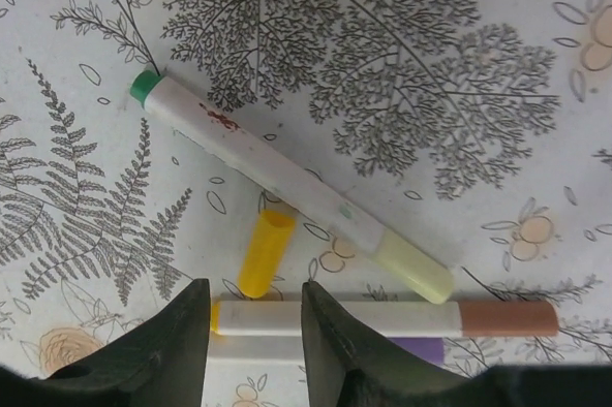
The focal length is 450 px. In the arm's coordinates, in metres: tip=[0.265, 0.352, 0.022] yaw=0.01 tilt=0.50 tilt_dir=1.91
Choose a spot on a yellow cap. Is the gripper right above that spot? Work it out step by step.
Yellow cap: pixel (266, 253)
Where the gripper would land: (260, 272)
Error right in the image ≈ 0.002 m
Error up in the image ≈ 0.007 m
Image right, in the arm's axes = (cos(yaw), sin(yaw)) = (cos(0.01), sin(0.01)) = (1.000, 0.010)
Image up, in the arm's axes = (-sin(yaw), cos(yaw)) = (-0.010, 1.000)
Move = error right × image right + error up × image up = 0.002 × (1.000, 0.010) + 0.007 × (-0.010, 1.000) = (0.002, 0.007) m
Goal = tip + move = (0.265, 0.352) + (0.002, 0.007) = (0.267, 0.359) m
Distance to move = √(0.002² + 0.007²) = 0.007 m
Lined up (within 0.02 m)? 0.007 < 0.02, so yes
